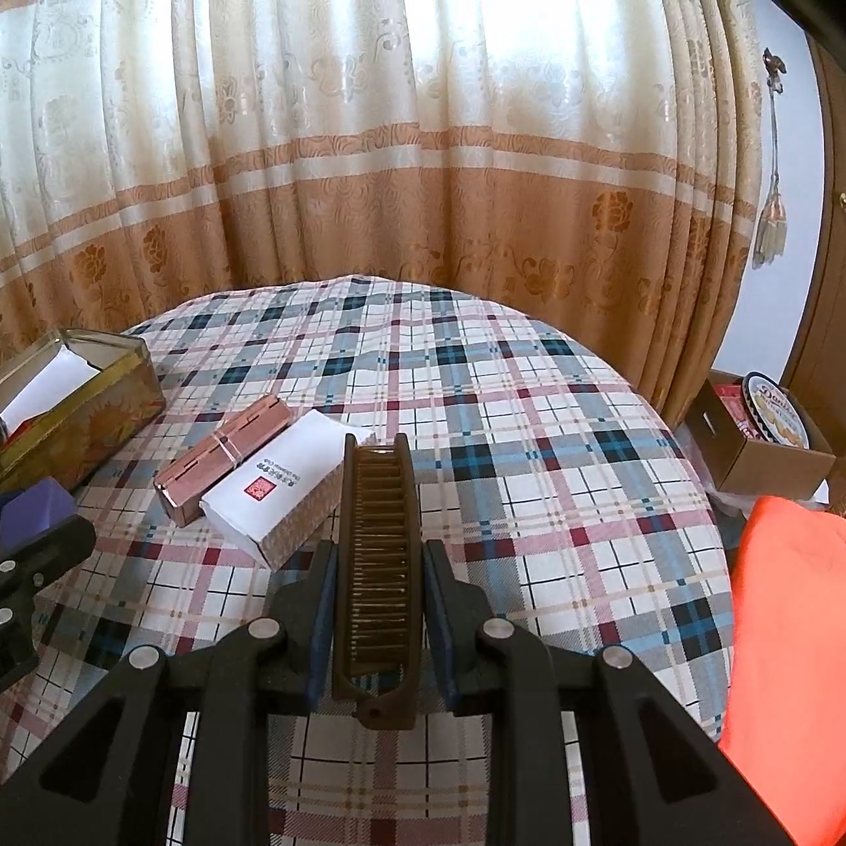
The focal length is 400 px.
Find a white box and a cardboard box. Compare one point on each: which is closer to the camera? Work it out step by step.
White box: at (268, 504), depth ≈ 15.7 cm
Cardboard box: at (716, 430), depth ≈ 60.9 cm
Depths: 15.7 < 60.9
Closer: white box
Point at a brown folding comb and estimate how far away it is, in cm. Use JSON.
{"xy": [380, 535], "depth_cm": 11.7}
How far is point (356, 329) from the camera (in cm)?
32.2
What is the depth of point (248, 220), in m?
0.520
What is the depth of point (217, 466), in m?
0.163
